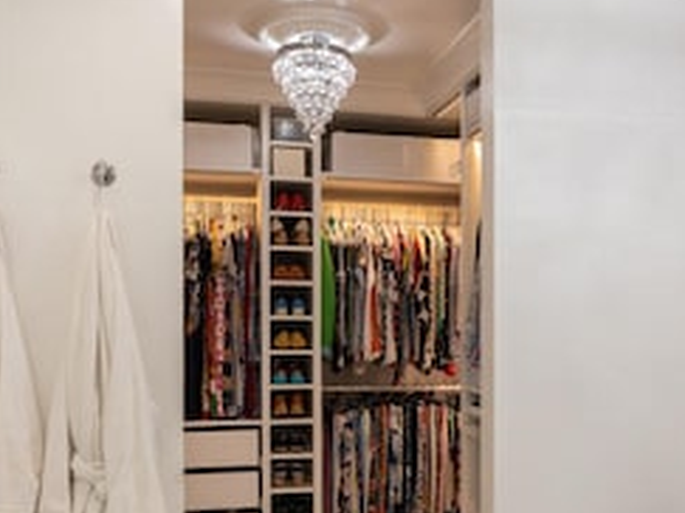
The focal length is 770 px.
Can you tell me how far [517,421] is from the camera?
2343 mm

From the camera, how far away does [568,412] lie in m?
2.38

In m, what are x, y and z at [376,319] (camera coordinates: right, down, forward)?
(0.19, 0.34, 3.91)

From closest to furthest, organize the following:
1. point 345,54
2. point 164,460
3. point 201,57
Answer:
point 164,460
point 345,54
point 201,57

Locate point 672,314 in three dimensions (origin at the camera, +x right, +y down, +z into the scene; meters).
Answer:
(1.11, 0.20, 2.47)

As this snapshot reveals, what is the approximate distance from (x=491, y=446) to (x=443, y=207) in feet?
7.21

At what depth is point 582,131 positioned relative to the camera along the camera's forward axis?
2480 millimetres

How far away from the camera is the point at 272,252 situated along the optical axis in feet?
12.8

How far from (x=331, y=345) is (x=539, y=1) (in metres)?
1.98

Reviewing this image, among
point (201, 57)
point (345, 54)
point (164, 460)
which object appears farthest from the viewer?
point (201, 57)

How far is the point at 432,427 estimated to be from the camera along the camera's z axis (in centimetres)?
394

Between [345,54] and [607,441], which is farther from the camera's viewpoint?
[345,54]

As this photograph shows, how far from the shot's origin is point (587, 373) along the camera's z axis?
2.40 metres

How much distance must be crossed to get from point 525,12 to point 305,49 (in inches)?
32.5

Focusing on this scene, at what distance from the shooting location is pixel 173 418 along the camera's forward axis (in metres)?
2.21

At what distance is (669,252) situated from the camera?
2491 millimetres

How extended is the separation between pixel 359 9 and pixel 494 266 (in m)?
1.19

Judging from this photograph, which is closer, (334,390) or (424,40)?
(424,40)

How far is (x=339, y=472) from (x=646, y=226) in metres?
2.12

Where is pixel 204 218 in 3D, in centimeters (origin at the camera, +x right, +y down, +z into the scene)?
(-67, -17, 397)

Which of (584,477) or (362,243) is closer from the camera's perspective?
(584,477)

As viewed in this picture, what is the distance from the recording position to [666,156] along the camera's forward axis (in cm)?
252

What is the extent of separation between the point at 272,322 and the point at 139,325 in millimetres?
1705
